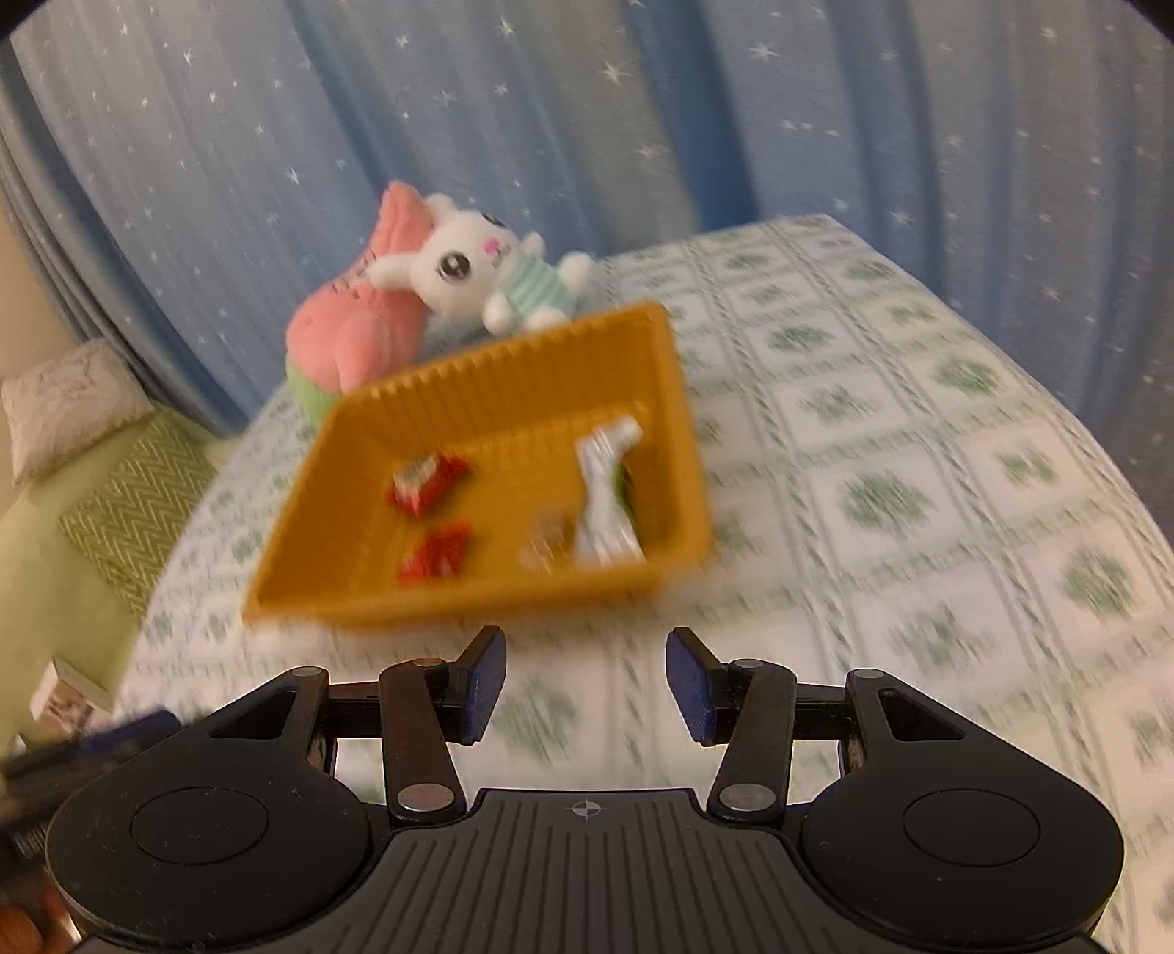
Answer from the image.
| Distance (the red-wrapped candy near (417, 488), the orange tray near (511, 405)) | 9.4 centimeters |
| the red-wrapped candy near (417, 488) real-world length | 5.2 centimeters |
